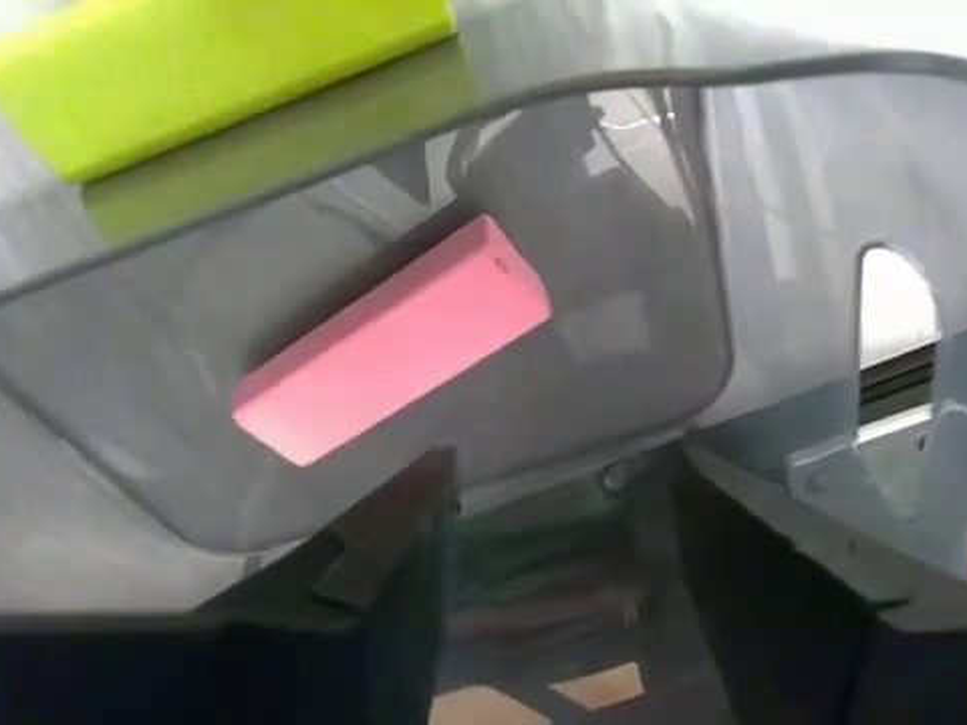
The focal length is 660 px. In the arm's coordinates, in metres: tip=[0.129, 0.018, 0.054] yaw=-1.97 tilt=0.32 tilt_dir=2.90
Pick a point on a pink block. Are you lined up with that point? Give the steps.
Pink block: at (450, 311)
Spot straight below the gripper: (542, 303)
Gap right in the picture ≈ -0.020 m
Gap up in the picture ≈ 0.002 m
Picture right, in the arm's axes = (cos(yaw), sin(yaw)) = (cos(-1.97), sin(-1.97)) = (-0.389, -0.921)
Picture up, in the arm's axes = (-sin(yaw), cos(yaw)) = (0.921, -0.389)
Move = gap right × picture right + gap up × picture up = -0.020 × (-0.389, -0.921) + 0.002 × (0.921, -0.389) = (0.010, 0.018) m
Goal = tip + move = (0.129, 0.018) + (0.010, 0.018) = (0.139, 0.036) m
Length of the move = √(0.010² + 0.018²) = 0.021 m
Lined up (within 0.02 m)? 0.021 ≥ 0.02, so no
